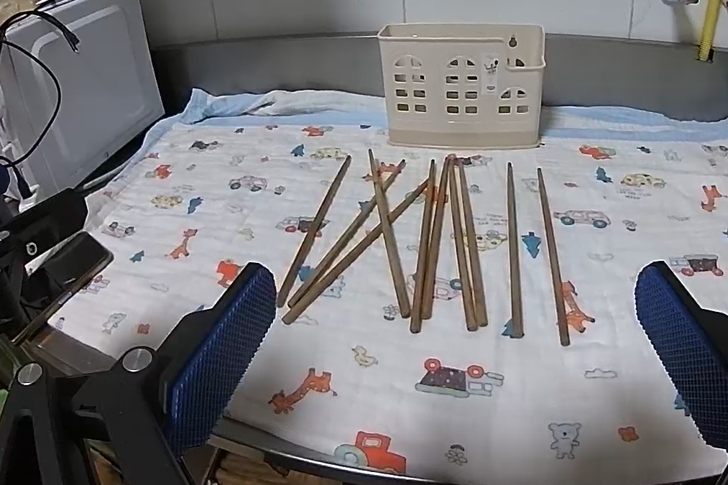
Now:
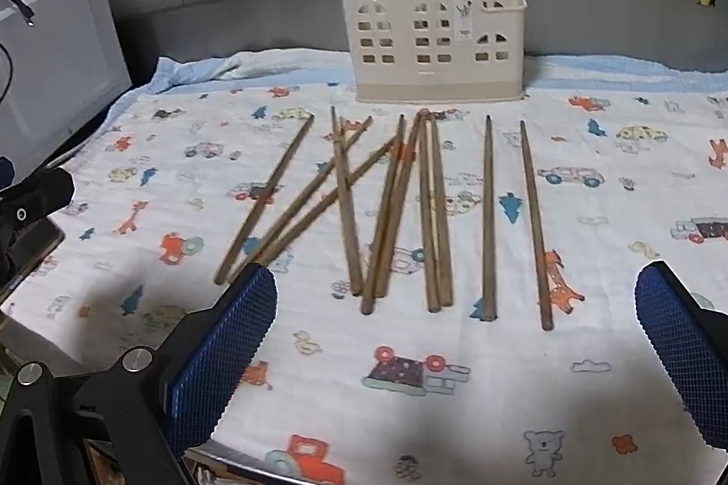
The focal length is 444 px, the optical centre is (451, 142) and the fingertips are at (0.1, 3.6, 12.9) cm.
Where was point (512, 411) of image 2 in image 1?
[539, 408]
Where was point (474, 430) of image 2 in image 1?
[509, 424]
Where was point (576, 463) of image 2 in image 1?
[590, 449]
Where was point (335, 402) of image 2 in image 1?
[392, 403]
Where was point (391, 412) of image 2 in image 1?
[440, 411]
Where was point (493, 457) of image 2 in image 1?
[524, 444]
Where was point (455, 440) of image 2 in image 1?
[494, 431]
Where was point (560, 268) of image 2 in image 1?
[574, 295]
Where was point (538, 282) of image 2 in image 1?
[556, 307]
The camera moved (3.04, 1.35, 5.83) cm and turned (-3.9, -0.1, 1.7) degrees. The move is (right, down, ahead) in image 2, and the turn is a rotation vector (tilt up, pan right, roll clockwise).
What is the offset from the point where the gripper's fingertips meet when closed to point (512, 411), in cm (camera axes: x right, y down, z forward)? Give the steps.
In image 1: (539, 408)
Lens distortion: too large to triangulate
Depth ≈ 19.9 cm
Right of the camera ≈ 3.2 cm
Down from the camera ≈ 14.0 cm
Offset = (right, down, depth) - fingertips = (3.2, 14.0, 19.9) - (0.1, 3.6, 12.9) = (3.1, 10.4, 7.0) cm
Between the fingers? no
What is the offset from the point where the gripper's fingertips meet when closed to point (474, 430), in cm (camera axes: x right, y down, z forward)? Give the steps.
In image 1: (509, 424)
Lens distortion: too large to triangulate
Depth ≈ 19.1 cm
Right of the camera ≈ 1.2 cm
Down from the camera ≈ 14.7 cm
Offset = (right, down, depth) - fingertips = (1.2, 14.7, 19.1) - (0.1, 3.6, 12.9) = (1.1, 11.1, 6.2) cm
Between the fingers? no
